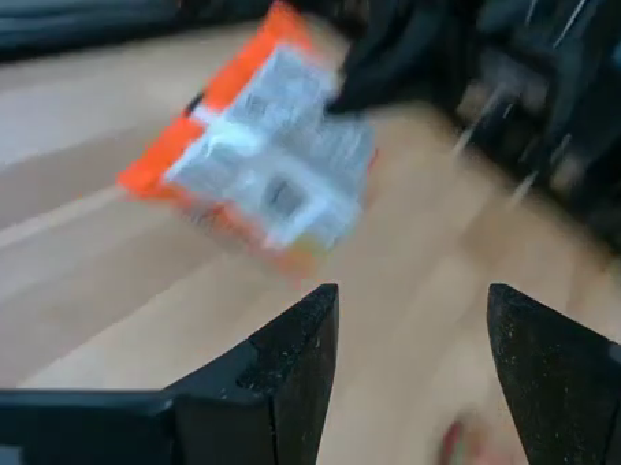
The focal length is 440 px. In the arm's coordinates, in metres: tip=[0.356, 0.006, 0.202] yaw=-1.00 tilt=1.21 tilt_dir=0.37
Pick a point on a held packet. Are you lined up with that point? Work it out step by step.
Held packet: at (257, 144)
Spot straight below the gripper: below the picture
Error right in the picture ≈ -0.043 m
Error up in the picture ≈ 0.130 m
Picture right, in the arm's axes = (cos(yaw), sin(yaw)) = (cos(-1.00), sin(-1.00)) = (0.540, -0.841)
Picture up, in the arm's axes = (-sin(yaw), cos(yaw)) = (0.841, 0.540)
Move = error right · picture right + error up · picture up = -0.043 · (0.540, -0.841) + 0.130 · (0.841, 0.540) = (0.086, 0.106) m
Goal = tip + move = (0.356, 0.006) + (0.086, 0.106) = (0.442, 0.112) m
Length of the move = √(0.086² + 0.106²) = 0.136 m
Lined up (within 0.02 m)? 0.136 ≥ 0.02, so no
